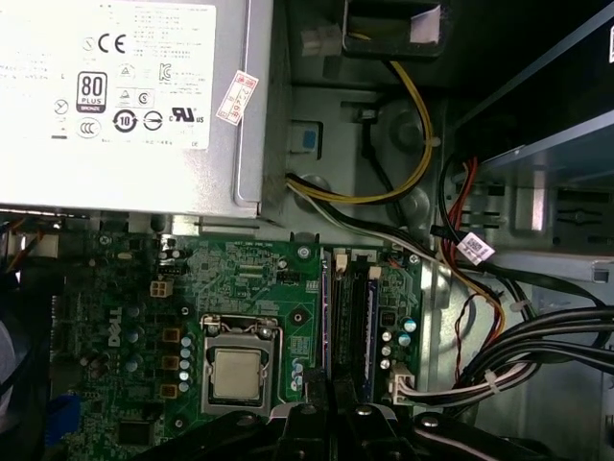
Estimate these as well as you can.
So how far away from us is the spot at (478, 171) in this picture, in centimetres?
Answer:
22.0 cm.
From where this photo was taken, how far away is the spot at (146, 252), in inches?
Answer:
9.9 in.
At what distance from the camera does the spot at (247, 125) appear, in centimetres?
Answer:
11.0 cm.
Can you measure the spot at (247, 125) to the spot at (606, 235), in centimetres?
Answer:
26.9 cm.
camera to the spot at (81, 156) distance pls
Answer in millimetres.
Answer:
111 mm.
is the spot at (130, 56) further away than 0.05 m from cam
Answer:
Yes.
